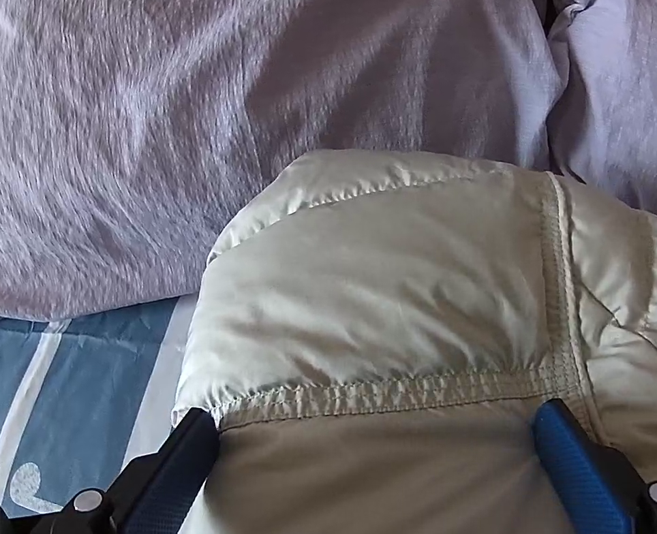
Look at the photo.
Question: Tell me the distance from the viewpoint to the bulky cream padded jacket at (394, 302). Round it. Don't use digits.
Answer: Eleven centimetres.

Question: Tell me the distance from the viewpoint to the lilac duvet at (217, 57). Round it. Don't use digits.
Answer: Twenty centimetres.

Question: Tell me the distance from the viewpoint to the spot at (196, 365). Round it. Don't use digits.
Answer: Thirteen centimetres.

Question: Tell me the distance from the viewpoint to the spot at (447, 514). Round it. Don't use digits.
Answer: Nine centimetres.

Question: Tell me the distance from the viewpoint to the blue striped bed at (60, 398). Round it. Don't use digits.
Answer: Twenty-five centimetres.

Question: Tell me the distance from the viewpoint to the spot at (394, 505). Round it. Don't use digits.
Answer: Nine centimetres.

Question: Is the spot at (481, 448) nearer to the point the photo was taken from than the spot at (305, 50)? Yes or no?
Answer: Yes.

Question: Quick one: depth of the spot at (399, 387)? Round it. Don't use digits.
Answer: Eleven centimetres.

